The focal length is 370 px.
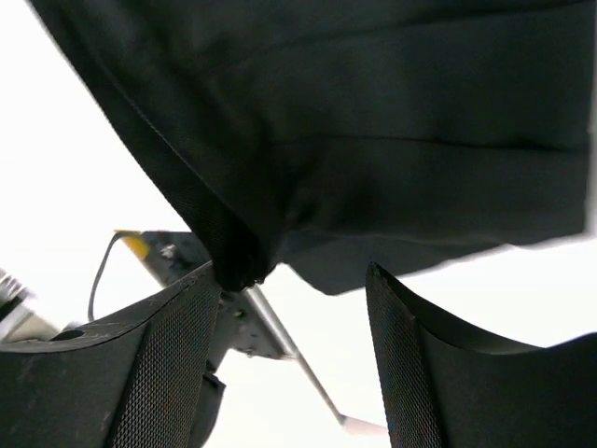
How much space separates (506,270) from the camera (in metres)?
0.220

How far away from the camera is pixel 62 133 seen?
0.271 meters

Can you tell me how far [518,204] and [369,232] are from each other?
7.3 cm

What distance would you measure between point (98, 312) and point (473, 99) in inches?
23.42

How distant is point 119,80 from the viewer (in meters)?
0.191

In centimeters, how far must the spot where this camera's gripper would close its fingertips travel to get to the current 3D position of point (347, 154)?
6.8

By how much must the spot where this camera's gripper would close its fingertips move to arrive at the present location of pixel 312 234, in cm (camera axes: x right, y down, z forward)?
(1.0, -1.1, 7.6)

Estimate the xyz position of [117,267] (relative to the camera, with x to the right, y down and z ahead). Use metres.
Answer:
(-0.215, 0.052, 0.411)

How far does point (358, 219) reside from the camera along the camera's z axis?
0.200m

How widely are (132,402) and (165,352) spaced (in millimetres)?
17

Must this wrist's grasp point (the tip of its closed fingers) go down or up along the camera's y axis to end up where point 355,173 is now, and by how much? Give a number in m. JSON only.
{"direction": "up", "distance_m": 0.044}

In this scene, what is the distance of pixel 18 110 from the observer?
0.269m

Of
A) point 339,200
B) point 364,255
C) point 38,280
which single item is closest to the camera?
point 339,200

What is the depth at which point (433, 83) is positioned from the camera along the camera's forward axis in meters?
0.148

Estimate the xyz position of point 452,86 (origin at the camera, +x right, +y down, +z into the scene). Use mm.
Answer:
(59, -54, 146)

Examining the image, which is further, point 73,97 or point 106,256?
point 106,256

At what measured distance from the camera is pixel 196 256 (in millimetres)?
320

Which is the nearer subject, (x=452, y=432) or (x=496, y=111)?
(x=452, y=432)

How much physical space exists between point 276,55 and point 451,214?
110 mm

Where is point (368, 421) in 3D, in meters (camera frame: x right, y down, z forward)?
(0.084, 0.271, 0.492)

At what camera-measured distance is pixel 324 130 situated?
0.595 ft

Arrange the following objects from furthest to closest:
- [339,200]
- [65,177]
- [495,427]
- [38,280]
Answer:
1. [38,280]
2. [65,177]
3. [339,200]
4. [495,427]

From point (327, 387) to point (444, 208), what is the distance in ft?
1.169

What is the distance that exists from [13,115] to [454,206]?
32.0 cm

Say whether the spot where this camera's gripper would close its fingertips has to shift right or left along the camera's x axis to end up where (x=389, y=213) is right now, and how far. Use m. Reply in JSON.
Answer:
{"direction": "right", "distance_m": 0.049}

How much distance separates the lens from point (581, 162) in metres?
0.147
